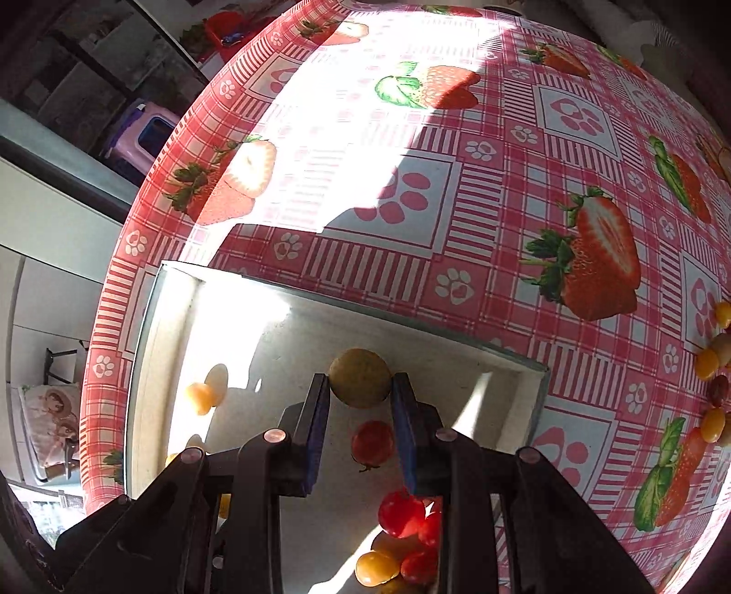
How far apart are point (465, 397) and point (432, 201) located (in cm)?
10.4

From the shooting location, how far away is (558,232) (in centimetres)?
12.2

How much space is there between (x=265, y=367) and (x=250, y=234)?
0.088m

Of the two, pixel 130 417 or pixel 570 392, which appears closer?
pixel 570 392

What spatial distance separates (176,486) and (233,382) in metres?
0.101

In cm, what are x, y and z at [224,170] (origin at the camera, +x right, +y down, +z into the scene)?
(-10.5, -11.1, 18.2)

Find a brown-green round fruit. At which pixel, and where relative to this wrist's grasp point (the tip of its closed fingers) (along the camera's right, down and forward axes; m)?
[360, 377], offset (0.000, -0.010, -0.017)

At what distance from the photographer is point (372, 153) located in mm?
161

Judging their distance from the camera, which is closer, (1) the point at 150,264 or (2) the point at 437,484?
(2) the point at 437,484

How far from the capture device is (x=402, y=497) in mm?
105

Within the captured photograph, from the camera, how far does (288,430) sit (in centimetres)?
8.5

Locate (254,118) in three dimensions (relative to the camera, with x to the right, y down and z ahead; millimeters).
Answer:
(-89, -166, 187)

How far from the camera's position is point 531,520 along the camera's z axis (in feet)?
0.141

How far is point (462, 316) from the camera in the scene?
0.422 ft

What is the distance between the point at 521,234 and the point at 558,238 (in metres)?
0.024

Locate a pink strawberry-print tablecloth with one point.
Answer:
(457,183)

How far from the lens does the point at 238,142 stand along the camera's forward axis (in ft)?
0.603

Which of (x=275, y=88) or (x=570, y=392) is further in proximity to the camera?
(x=275, y=88)

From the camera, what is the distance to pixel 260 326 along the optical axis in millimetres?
151
